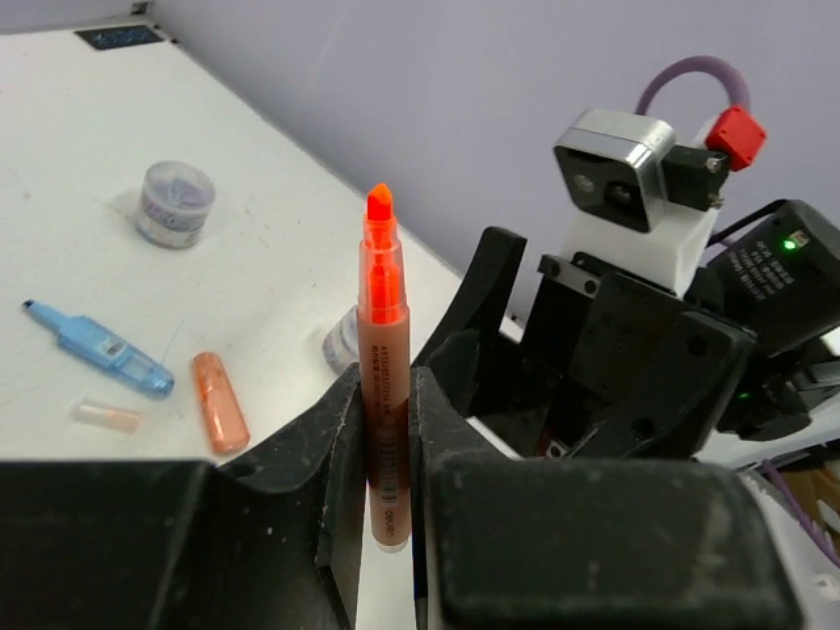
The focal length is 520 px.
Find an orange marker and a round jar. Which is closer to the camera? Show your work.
Orange marker: at (381, 315), depth ≈ 10.2 cm
Round jar: at (176, 202), depth ≈ 43.6 cm
Compare the depths: 10.2 < 43.6
Closer to the camera: orange marker
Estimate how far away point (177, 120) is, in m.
0.577
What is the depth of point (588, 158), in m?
0.194
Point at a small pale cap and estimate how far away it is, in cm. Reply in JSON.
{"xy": [105, 416], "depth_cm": 35.5}
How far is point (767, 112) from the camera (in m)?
0.539
